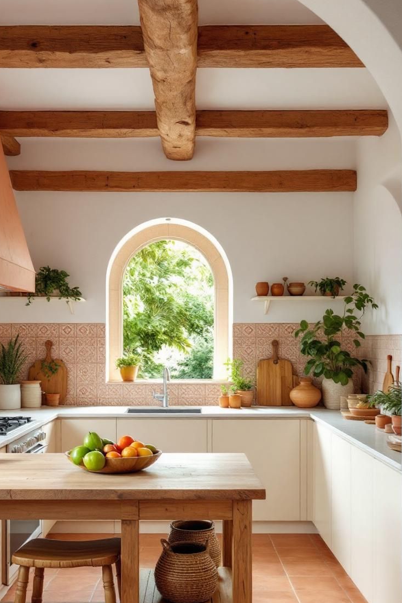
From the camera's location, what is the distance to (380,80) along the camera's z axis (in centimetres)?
274

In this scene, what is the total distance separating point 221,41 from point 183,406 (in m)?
3.06

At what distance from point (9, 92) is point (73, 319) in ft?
6.30

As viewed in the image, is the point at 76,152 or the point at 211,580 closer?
the point at 211,580

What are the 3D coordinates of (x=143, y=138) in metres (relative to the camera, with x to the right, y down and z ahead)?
(-0.47, -1.33, 5.61)

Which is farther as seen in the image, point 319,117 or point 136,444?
point 319,117

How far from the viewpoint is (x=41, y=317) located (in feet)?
18.6

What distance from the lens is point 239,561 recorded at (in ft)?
9.41

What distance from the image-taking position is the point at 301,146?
5.70 meters

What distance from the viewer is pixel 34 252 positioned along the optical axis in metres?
5.68

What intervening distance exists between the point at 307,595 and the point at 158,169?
344 cm

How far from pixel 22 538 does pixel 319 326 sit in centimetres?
286

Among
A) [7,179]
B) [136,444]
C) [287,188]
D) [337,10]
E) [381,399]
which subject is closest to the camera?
[337,10]

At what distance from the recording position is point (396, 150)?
4621mm

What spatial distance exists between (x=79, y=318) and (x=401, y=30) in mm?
3787

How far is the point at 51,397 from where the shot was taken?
5510mm

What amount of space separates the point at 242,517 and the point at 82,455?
2.51 feet

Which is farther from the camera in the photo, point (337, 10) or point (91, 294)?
point (91, 294)

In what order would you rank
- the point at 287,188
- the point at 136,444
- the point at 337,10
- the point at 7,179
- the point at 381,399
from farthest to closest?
the point at 287,188, the point at 7,179, the point at 381,399, the point at 136,444, the point at 337,10

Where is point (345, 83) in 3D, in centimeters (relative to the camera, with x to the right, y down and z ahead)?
(92, -138, 438)

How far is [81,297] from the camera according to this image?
5576 millimetres

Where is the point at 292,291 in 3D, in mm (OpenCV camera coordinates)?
(743, -79, 5555)

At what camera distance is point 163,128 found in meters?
4.68
